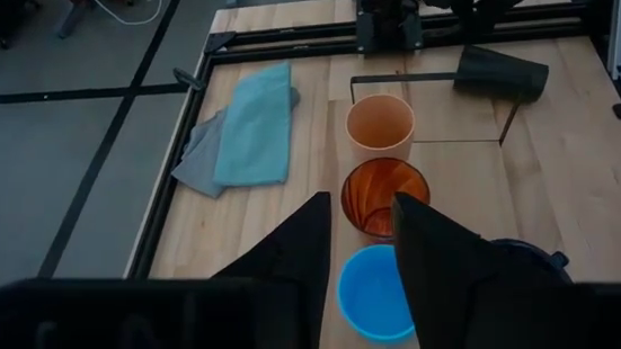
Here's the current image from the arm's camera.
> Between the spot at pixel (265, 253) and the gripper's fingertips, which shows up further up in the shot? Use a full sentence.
The gripper's fingertips are further up in the shot.
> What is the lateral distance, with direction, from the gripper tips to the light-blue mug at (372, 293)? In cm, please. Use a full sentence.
Lining my fingers up with the light-blue mug at (372, 293) takes a sideways move of 3.3 centimeters right.
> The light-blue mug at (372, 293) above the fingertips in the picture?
No.
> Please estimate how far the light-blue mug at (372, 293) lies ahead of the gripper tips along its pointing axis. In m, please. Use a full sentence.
To be level with the light-blue mug at (372, 293), the gripper must still advance 0.244 meters.
